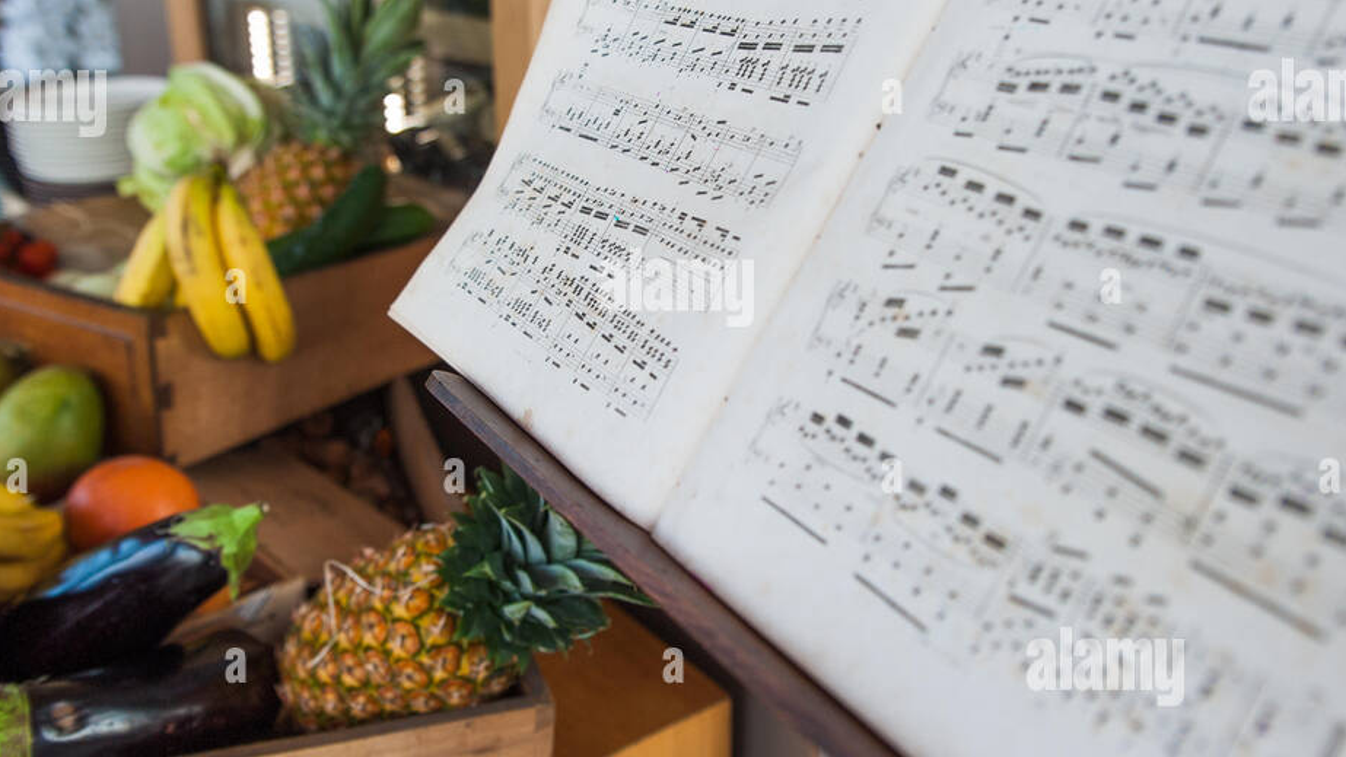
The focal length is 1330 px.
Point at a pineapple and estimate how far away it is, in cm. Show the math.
Location: (448, 610)
Edge pixels: (282, 686), (592, 546)
Size in the image = √((592 − 282)² + (686 − 546)²) = 340 px
Real size ≈ 19.1 cm
Distance from the camera = focal length × real size / size in the image = 1330 × 19.1 / 340 = 74.7 cm
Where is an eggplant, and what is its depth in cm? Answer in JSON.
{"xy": [124, 712], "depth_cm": 70.3}
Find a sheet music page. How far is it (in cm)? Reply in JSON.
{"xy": [712, 72], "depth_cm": 56.4}
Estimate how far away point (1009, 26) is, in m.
0.470
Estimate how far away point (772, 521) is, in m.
0.469
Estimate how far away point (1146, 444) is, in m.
0.400
